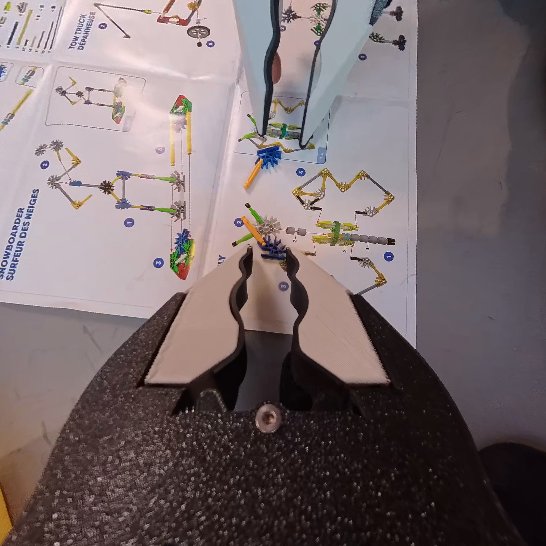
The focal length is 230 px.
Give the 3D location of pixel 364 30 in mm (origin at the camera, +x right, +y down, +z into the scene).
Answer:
(47, -125, 117)

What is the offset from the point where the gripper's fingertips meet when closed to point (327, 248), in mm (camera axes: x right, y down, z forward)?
(39, -3, 9)

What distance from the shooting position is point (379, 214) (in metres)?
0.166

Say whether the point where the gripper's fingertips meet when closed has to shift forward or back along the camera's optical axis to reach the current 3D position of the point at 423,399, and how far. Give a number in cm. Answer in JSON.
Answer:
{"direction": "back", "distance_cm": 9.3}

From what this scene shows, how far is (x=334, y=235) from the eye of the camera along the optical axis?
0.163 metres

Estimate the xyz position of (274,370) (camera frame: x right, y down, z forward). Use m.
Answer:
(0.001, 0.062, 0.146)

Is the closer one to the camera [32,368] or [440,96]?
[32,368]

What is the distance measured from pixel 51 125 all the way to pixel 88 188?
6.1cm

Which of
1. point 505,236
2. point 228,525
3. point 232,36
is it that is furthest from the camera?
point 232,36

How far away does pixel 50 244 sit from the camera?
0.511 feet

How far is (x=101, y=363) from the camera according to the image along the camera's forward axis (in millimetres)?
144

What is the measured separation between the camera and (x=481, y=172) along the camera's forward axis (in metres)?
0.173

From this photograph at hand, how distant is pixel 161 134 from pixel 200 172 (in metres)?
0.044

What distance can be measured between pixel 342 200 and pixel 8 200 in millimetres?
236

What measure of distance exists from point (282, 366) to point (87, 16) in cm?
31.9

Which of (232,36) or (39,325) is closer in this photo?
(39,325)

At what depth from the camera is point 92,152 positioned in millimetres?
169

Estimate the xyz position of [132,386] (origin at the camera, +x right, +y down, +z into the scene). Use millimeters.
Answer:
(-38, 31, 62)

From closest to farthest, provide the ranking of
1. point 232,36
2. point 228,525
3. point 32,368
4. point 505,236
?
point 228,525 → point 32,368 → point 505,236 → point 232,36

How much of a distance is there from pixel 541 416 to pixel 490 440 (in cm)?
3.7

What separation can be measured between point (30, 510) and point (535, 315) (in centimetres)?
25.0

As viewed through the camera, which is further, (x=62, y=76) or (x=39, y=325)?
(x=62, y=76)

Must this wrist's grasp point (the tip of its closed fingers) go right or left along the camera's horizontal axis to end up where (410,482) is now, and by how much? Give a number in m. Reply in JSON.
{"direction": "right", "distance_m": 0.026}

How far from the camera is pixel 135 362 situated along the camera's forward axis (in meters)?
0.068

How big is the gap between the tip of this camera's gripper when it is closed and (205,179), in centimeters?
7.5

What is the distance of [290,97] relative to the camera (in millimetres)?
182

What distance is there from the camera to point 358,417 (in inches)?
2.07
